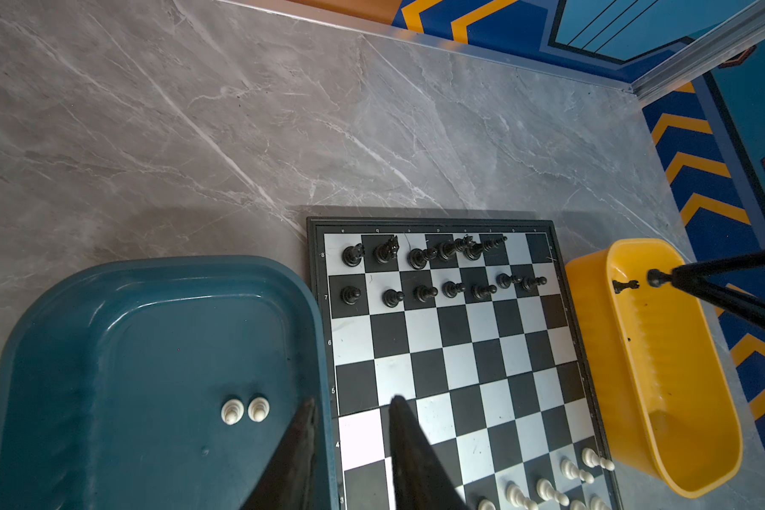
Straight-line check: does the tiny glossy white pawn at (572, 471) lie more than 0.2 meters from the fingertips? Yes or no? Answer: Yes
Which way, left or right, should the board at (484, 364) be dragged across the image to reach the dark blue plastic tray at (144, 341)? Answer: Left
Image-space vertical direction needed to move the tiny glossy white pawn onto the dark blue plastic tray at (144, 341): up or down? Answer: Up
